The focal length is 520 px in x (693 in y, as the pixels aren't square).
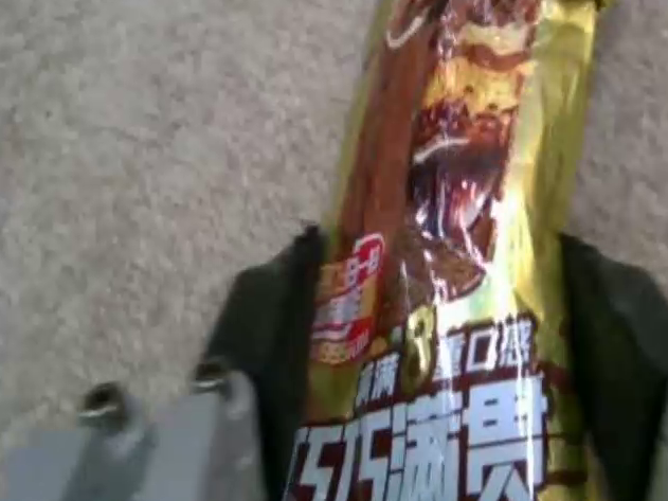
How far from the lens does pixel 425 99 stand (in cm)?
11.6

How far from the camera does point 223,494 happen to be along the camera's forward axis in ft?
0.243

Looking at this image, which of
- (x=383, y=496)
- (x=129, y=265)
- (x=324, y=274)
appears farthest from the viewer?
(x=129, y=265)

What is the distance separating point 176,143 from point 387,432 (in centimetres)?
9.3

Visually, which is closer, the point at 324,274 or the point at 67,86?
the point at 324,274

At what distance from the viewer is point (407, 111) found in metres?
0.118

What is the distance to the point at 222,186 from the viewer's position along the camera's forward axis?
0.483 feet

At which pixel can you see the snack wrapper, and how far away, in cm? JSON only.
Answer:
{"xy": [449, 238], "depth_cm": 10.3}

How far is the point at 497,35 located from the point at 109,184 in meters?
0.111

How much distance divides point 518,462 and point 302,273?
0.051m

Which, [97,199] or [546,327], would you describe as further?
[97,199]

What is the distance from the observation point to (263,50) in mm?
158

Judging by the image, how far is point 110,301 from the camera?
5.64 inches

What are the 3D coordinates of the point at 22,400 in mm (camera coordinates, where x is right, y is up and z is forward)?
(-81, -30, 141)

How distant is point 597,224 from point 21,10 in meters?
0.188

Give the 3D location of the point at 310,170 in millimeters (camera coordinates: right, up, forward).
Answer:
(-6, 16, 143)

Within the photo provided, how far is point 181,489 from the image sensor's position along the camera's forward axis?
6.4 centimetres

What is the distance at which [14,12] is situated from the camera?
0.184 meters
